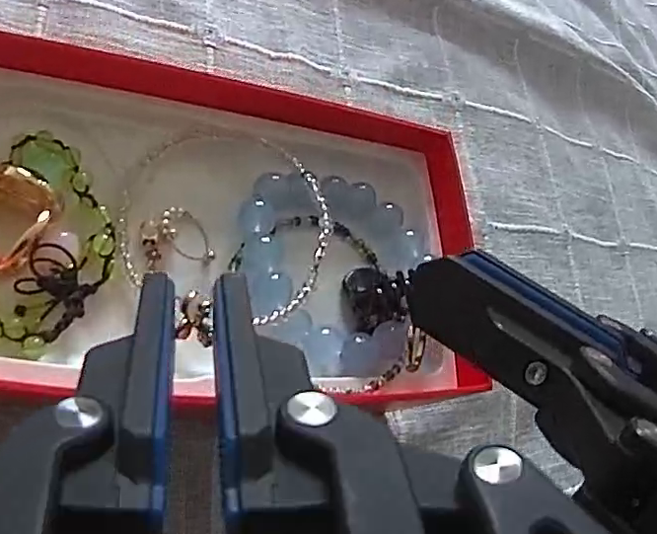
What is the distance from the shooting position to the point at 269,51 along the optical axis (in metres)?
0.26

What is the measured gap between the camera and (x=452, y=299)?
0.464 feet

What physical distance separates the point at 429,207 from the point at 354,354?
0.06 metres

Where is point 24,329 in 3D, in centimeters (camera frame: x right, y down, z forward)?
(-7.2, 1.7, 13.4)

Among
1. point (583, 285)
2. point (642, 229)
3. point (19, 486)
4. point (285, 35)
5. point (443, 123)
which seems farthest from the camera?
point (642, 229)

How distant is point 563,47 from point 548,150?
0.09 meters

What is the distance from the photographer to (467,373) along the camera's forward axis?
19.2 cm

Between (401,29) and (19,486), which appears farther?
(401,29)

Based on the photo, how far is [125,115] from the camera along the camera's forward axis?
6.42 inches

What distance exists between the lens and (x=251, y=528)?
0.07 meters

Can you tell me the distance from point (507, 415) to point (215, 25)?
220 millimetres

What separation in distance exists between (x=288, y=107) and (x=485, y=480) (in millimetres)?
138

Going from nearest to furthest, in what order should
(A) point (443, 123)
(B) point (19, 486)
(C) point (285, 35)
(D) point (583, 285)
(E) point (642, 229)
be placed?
(B) point (19, 486) → (C) point (285, 35) → (A) point (443, 123) → (D) point (583, 285) → (E) point (642, 229)

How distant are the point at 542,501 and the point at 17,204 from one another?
12.9 cm

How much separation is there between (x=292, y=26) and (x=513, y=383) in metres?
0.20

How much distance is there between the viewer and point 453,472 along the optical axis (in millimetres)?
82

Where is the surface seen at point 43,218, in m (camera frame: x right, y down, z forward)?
(-0.066, -0.010, 0.131)

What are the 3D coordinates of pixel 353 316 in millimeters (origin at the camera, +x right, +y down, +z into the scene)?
(8, 15, 184)

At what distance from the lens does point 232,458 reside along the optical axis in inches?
3.12

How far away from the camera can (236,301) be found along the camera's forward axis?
0.11 meters

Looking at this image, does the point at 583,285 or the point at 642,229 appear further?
the point at 642,229

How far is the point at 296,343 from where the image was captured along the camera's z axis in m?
0.17

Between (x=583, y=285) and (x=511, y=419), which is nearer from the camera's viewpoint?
(x=511, y=419)
